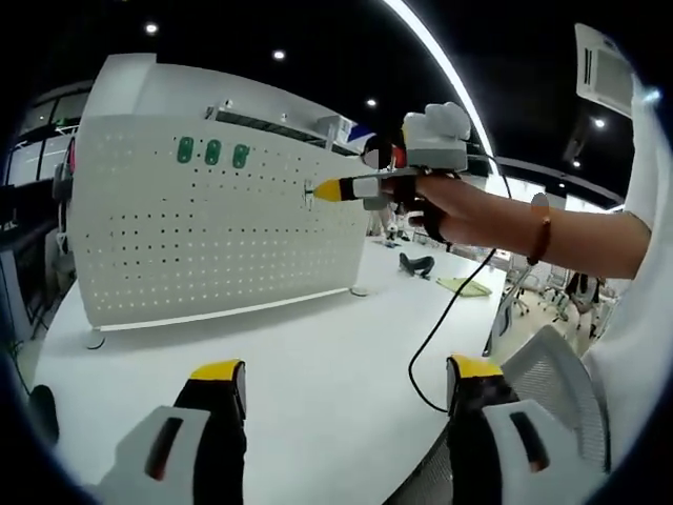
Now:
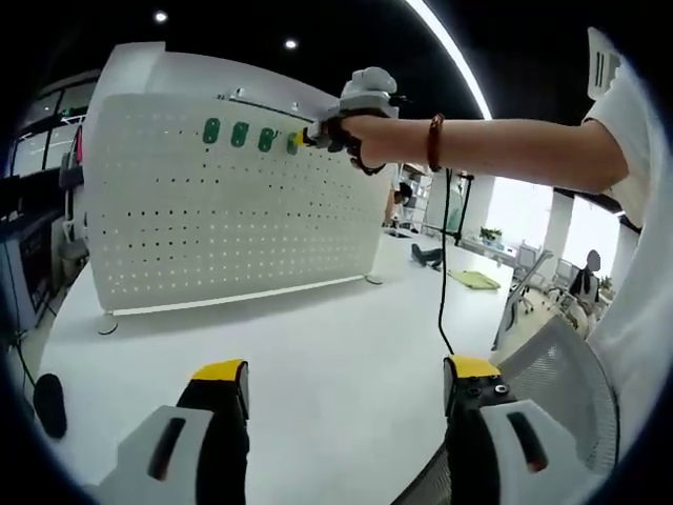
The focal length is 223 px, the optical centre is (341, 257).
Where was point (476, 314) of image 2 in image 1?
[467, 321]
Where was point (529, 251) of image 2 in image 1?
hidden
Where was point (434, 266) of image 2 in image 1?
[423, 275]
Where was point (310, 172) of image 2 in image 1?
[298, 188]
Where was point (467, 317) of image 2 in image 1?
[457, 325]
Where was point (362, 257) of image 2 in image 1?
[347, 269]
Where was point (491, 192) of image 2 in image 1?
hidden
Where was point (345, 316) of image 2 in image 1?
[334, 328]
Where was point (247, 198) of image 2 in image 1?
[235, 215]
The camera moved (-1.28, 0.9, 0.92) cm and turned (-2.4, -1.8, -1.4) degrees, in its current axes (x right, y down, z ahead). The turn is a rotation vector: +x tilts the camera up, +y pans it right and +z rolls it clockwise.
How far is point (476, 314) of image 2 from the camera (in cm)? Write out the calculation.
In image 1: (467, 321)
Lens distortion: too large to triangulate
Depth ≈ 55.7 cm
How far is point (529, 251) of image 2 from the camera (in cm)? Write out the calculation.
In image 1: hidden, so can't triangulate
Depth ≈ 265.5 cm
